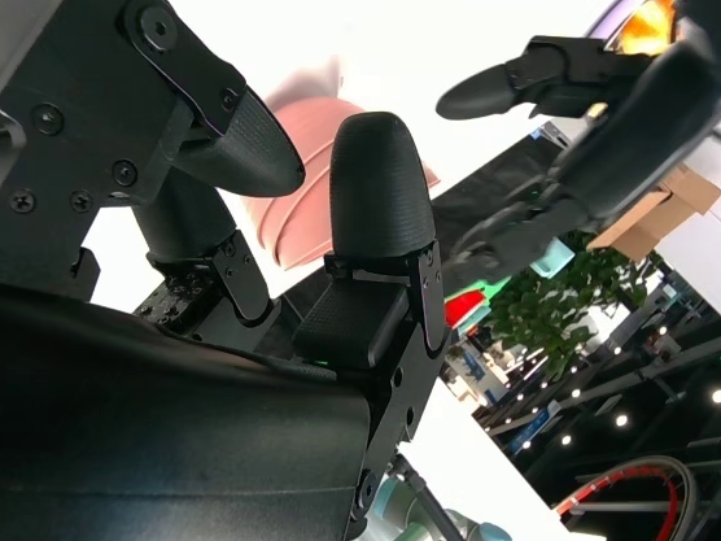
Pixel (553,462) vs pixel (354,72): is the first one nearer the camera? No
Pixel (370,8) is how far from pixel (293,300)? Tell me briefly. Around 62.6 centimeters.
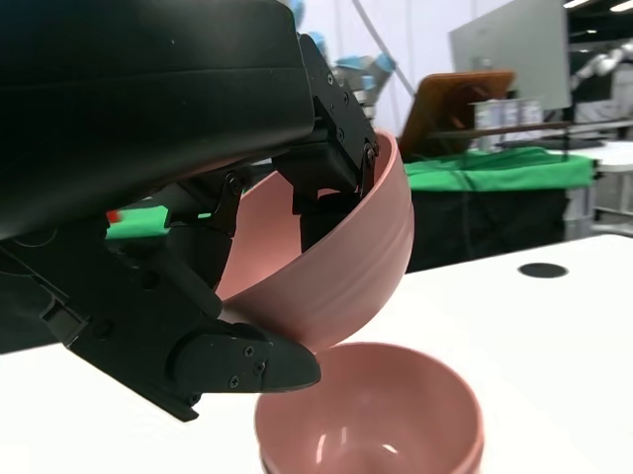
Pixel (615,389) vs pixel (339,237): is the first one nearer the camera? No
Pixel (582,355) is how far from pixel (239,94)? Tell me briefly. Around 37.4 centimeters.
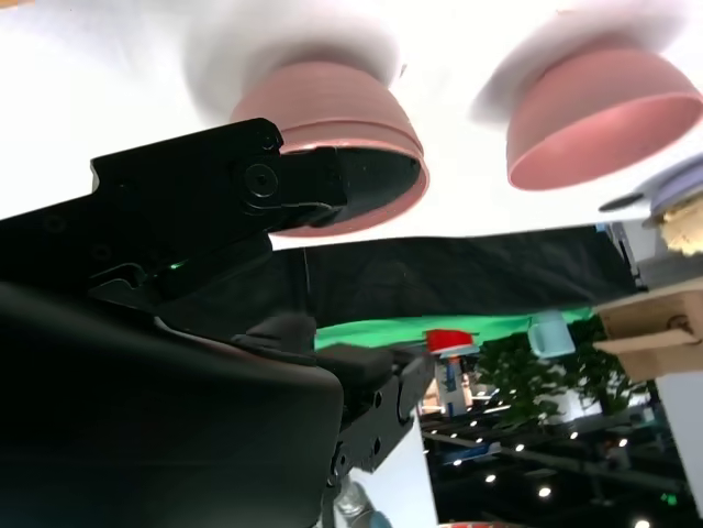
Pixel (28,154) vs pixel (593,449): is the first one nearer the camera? Yes
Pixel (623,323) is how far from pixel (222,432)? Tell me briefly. Around 218.9 centimeters.
